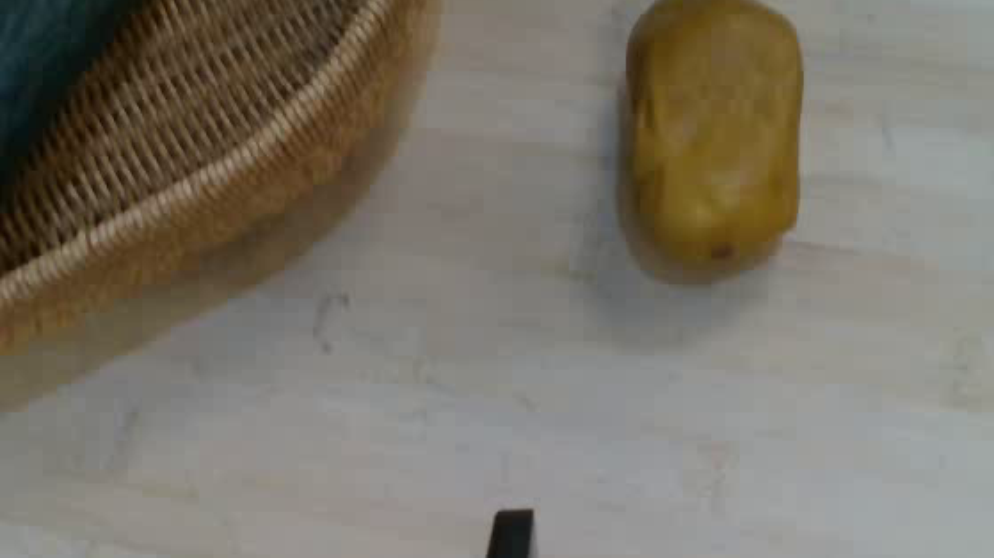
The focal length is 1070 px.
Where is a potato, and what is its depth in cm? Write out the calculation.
Pixel: (710, 127)
Edge pixels: (626, 128), (799, 128)
Size in the image = 799 − 626 = 173 px
Physical size ≈ 5.3 cm
Depth = focal length × physical size / size in the image = 1070 × 5.3 / 173 = 32.8 cm
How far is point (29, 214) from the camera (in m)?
0.399
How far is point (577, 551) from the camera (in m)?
0.351
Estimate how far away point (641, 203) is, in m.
0.338
